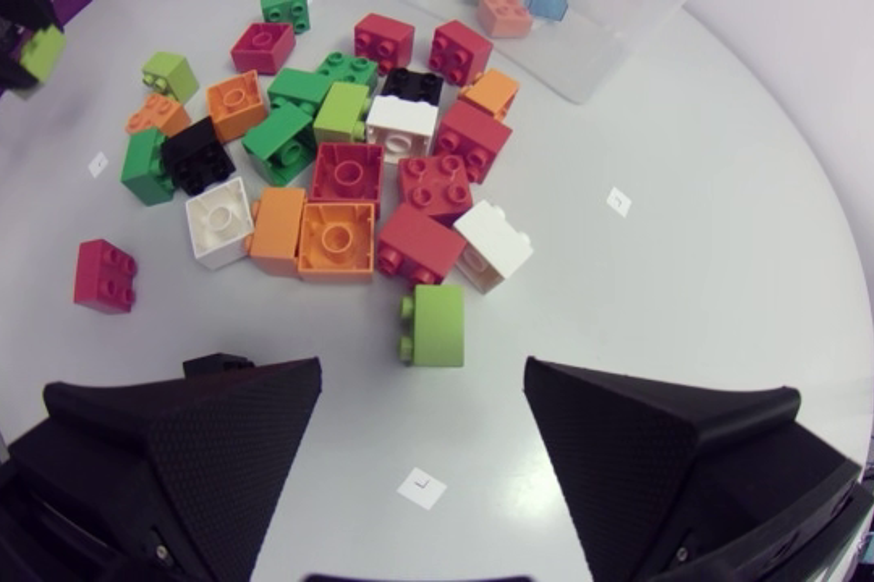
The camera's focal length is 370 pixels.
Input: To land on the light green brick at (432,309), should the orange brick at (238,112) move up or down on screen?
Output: Down
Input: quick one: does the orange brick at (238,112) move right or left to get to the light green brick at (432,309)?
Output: Right
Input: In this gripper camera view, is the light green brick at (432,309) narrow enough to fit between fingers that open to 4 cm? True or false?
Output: True
